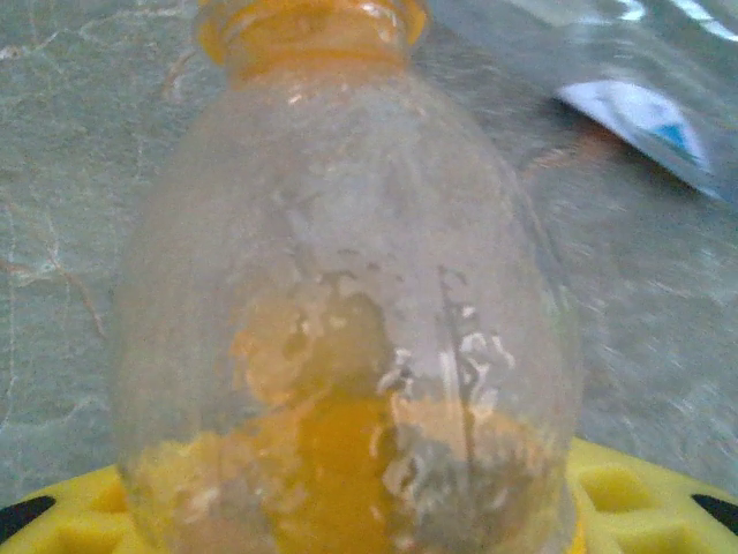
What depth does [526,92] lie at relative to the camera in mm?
136

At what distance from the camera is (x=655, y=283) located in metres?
0.14

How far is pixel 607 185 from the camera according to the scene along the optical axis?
0.457ft

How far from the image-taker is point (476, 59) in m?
0.13

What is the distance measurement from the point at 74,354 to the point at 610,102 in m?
0.17

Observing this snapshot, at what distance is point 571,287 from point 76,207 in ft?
0.45

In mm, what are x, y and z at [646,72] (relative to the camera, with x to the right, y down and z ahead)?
(92, -67, 145)

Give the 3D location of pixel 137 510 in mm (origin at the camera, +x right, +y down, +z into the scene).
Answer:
(-32, 33, 63)

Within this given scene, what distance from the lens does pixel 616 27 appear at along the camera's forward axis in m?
0.14

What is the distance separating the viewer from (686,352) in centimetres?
14.0

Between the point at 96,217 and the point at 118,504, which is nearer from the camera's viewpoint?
the point at 118,504

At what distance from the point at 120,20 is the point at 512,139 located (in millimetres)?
111

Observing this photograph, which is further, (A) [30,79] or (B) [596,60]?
(B) [596,60]

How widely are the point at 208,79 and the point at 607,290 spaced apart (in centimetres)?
12.9

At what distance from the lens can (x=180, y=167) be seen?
0.12 metres

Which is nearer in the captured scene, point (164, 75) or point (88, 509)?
point (88, 509)

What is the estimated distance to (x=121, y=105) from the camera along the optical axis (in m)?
0.11

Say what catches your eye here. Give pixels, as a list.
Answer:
- orange-capped bottle (345, 289)
